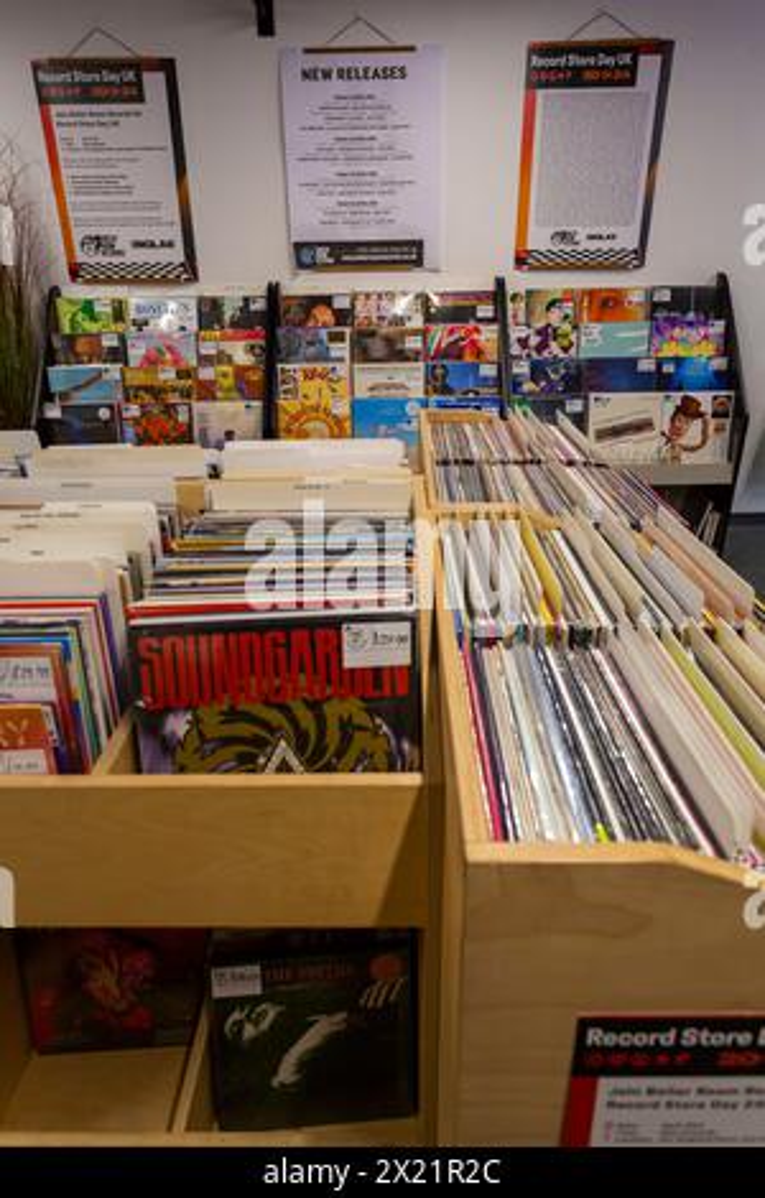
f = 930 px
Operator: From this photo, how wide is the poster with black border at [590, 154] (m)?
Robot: About 0.6m.
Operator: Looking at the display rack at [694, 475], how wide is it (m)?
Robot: About 1.1m.
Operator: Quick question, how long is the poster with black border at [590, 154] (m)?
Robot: About 1.0m.
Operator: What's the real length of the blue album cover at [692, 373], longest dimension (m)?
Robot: About 0.3m.
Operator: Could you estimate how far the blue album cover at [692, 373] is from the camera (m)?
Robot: About 4.1m.
